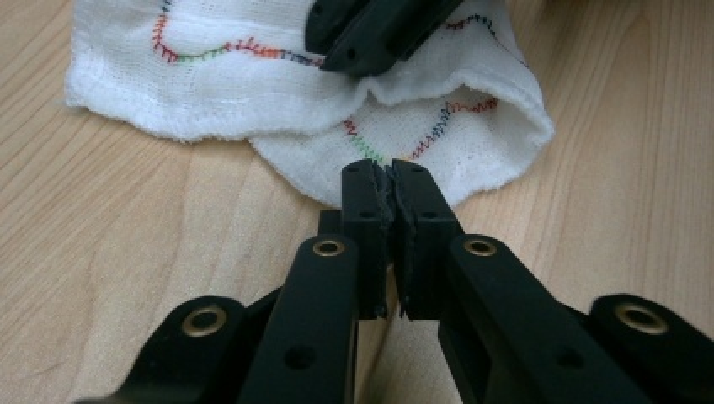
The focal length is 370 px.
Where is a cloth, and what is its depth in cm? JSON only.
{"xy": [197, 69], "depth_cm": 12.2}
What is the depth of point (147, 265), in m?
0.104
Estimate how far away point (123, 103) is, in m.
0.124
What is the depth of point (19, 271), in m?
0.102
